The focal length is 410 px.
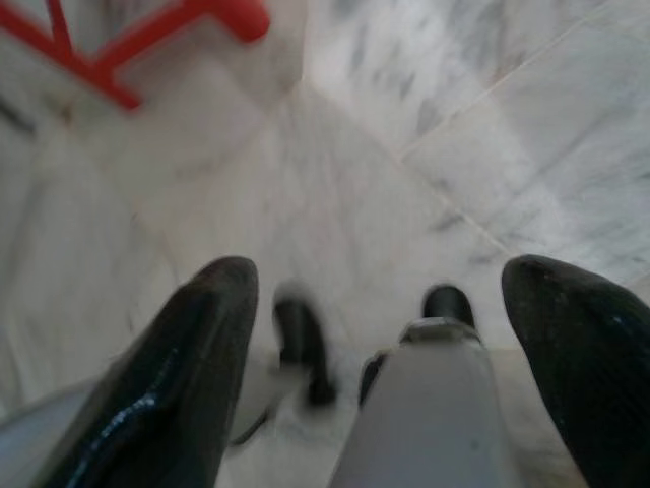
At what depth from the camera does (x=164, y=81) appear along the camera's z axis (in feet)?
2.76

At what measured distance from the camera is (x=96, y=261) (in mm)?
870

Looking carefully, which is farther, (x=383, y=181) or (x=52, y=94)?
(x=52, y=94)

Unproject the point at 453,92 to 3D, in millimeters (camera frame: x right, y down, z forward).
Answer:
(196, -222, 625)

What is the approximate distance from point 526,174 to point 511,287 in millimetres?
556

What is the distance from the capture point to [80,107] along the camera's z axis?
2.899 feet

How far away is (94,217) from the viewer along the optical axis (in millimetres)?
875

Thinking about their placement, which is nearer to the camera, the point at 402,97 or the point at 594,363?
the point at 594,363

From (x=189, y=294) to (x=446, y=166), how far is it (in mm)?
601

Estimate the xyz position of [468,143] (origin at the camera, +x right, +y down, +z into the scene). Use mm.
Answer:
(216, -142, 616)

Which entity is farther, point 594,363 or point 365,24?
point 365,24

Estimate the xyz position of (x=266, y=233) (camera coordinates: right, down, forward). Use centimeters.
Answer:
(-9.9, -1.0, 71.6)

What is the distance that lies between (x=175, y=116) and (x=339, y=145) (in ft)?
1.22

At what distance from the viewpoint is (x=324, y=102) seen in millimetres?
689

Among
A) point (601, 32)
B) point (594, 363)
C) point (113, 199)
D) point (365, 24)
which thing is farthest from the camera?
point (113, 199)

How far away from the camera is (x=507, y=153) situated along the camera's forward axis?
59.9cm

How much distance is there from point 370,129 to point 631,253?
406mm

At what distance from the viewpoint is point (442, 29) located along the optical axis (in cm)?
63.0

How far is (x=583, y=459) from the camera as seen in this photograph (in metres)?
0.07

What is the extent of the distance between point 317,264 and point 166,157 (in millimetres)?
402

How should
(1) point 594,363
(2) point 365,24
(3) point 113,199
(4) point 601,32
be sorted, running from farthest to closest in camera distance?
(3) point 113,199, (2) point 365,24, (4) point 601,32, (1) point 594,363

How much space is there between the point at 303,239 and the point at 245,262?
591 millimetres

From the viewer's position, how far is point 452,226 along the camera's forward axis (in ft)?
2.01
